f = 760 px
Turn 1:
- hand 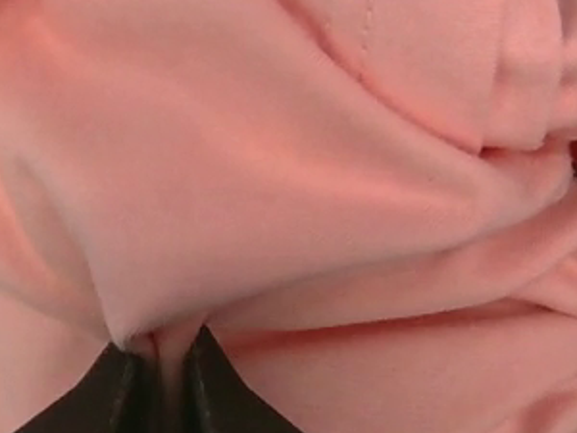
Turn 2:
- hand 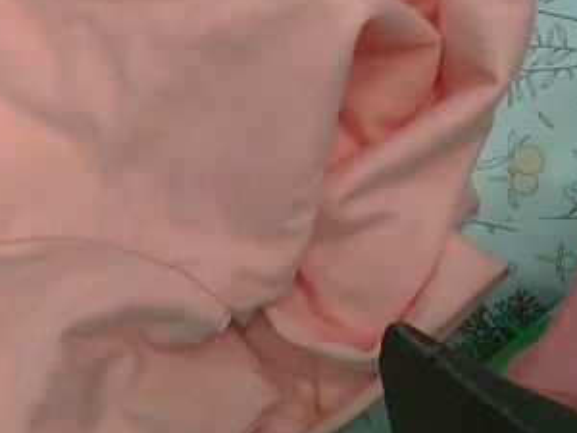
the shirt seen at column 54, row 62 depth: 248 mm
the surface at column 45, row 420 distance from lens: 276 mm
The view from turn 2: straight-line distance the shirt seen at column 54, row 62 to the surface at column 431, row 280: 142 mm
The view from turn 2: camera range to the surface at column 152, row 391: 272 mm
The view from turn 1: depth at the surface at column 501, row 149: 127 mm
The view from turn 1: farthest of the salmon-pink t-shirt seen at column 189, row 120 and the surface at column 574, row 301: The surface at column 574, row 301
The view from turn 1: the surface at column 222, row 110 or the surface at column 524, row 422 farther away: The surface at column 524, row 422
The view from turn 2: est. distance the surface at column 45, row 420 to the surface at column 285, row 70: 162 mm
